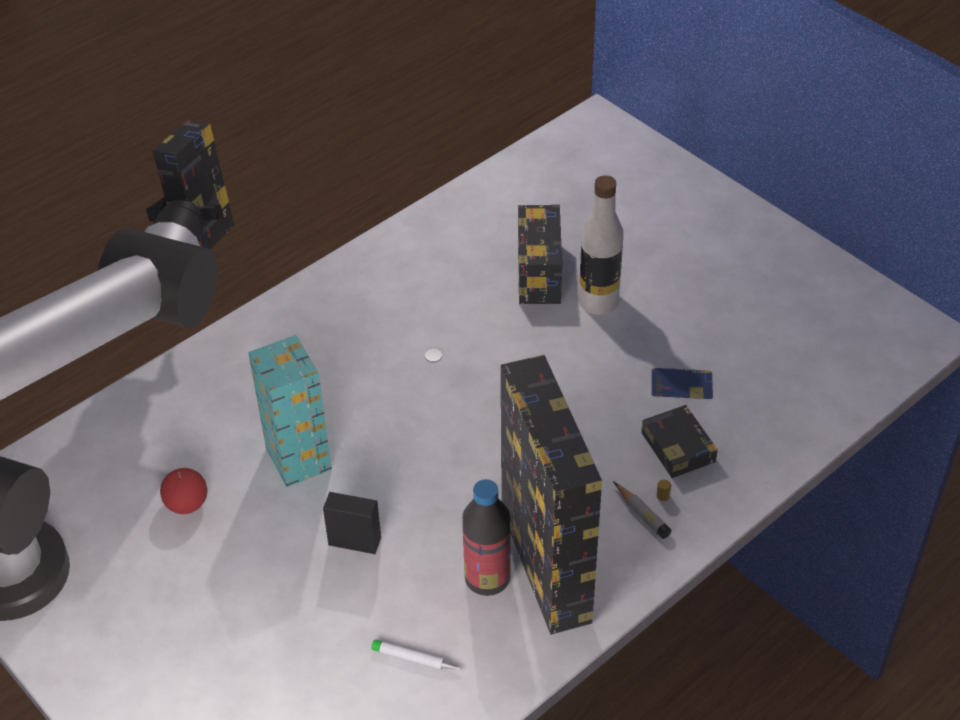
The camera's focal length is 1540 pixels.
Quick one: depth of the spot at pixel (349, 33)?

436 centimetres

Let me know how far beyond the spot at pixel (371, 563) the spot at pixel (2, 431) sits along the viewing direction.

139 centimetres

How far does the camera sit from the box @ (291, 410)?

197 centimetres

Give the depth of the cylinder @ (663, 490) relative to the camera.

203 centimetres

